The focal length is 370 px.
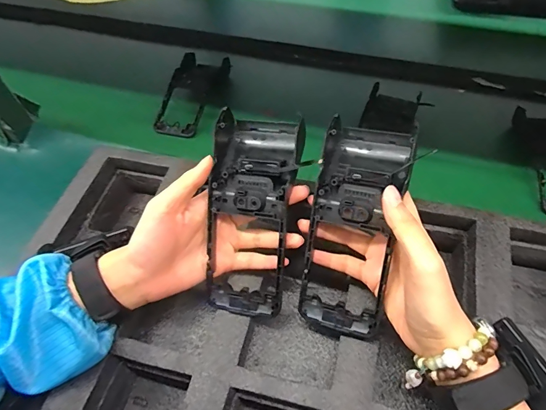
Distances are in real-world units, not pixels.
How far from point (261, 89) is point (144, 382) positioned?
0.498m

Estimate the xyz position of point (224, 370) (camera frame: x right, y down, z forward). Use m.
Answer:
(-0.041, 0.142, 0.320)

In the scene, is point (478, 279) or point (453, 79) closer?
point (478, 279)

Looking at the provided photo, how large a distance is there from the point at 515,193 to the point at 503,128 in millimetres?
133

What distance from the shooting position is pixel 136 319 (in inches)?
14.58

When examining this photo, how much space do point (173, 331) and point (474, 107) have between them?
0.571 meters

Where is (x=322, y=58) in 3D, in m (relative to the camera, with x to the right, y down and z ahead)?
(0.097, -0.282, 0.710)

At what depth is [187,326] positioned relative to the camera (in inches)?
14.48

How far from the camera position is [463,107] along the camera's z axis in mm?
605

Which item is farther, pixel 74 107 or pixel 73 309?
pixel 74 107

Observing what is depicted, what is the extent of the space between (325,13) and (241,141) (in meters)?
0.656

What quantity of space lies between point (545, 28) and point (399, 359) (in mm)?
776

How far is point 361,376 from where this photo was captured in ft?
1.008

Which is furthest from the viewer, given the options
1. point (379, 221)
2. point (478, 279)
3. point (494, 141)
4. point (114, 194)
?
point (494, 141)

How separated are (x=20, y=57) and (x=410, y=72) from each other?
885 mm

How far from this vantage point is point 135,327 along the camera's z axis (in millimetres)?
369

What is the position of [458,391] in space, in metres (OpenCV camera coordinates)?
(0.126, 0.126, 0.243)

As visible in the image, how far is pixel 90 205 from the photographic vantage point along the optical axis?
45.1 centimetres

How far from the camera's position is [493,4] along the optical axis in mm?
740

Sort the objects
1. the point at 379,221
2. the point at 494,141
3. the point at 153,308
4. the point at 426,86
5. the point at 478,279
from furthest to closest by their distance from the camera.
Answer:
1. the point at 426,86
2. the point at 494,141
3. the point at 153,308
4. the point at 478,279
5. the point at 379,221

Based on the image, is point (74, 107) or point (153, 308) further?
point (74, 107)

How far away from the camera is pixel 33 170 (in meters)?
0.586

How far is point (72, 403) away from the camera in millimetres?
319
